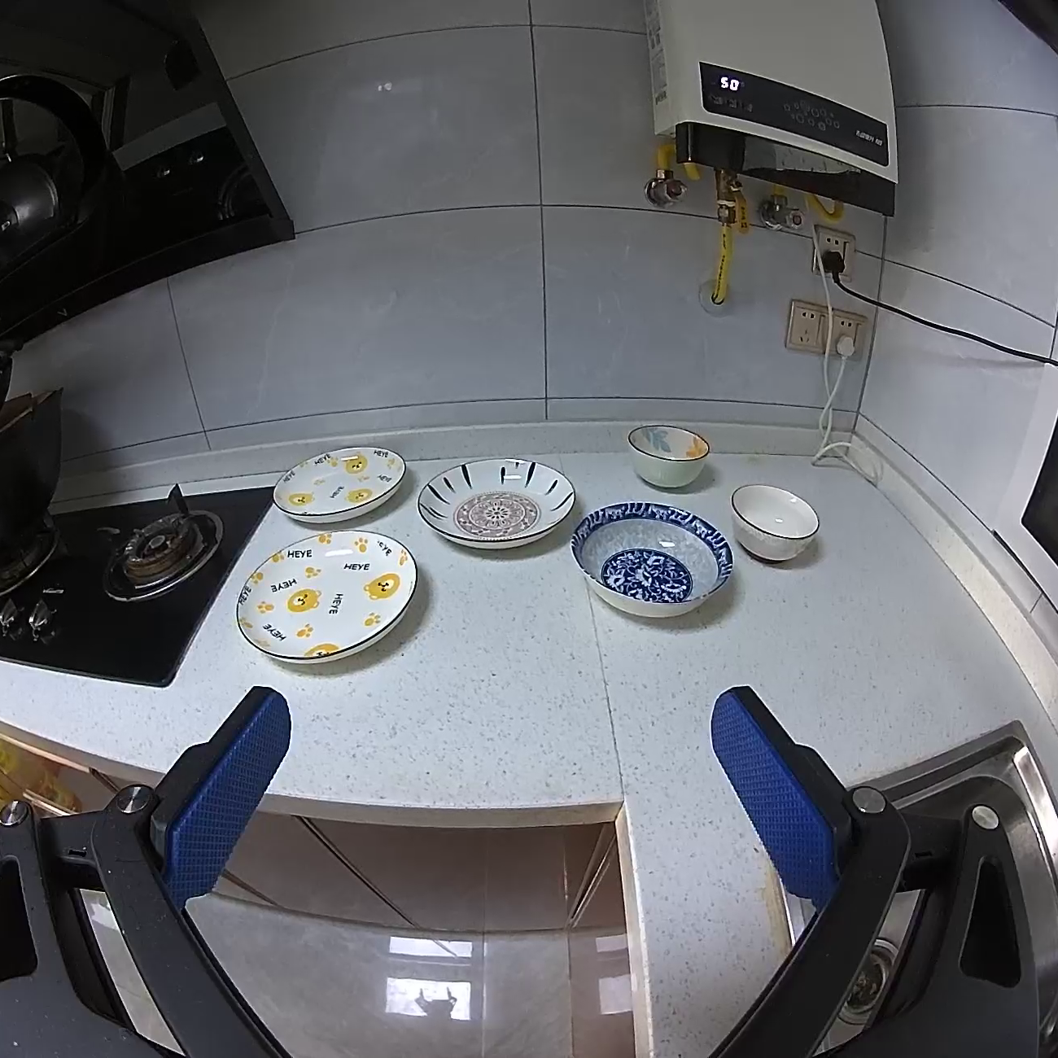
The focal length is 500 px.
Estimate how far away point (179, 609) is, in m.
0.51
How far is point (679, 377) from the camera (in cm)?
74.3
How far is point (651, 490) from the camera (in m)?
0.69
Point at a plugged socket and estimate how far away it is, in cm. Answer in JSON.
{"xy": [833, 325], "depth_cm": 65.6}
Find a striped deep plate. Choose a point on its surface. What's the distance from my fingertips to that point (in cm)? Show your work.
Where the fingertips would meet: pixel (498, 685), depth: about 12.9 cm
Striped deep plate: pixel (496, 503), depth: about 67.5 cm
Ahead = object depth - fingertip depth = 67.5 - 12.9 = 54.6 cm
Right of the fingertips: about 0.3 cm
Down from the fingertips: about -9.7 cm
Total distance = sqrt(ahead^2 + right^2 + down^2) = sqrt(54.6^2 + 0.3^2 + (-9.7)^2) = 55.5 cm
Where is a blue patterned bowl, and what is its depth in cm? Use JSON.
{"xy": [653, 558], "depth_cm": 54.1}
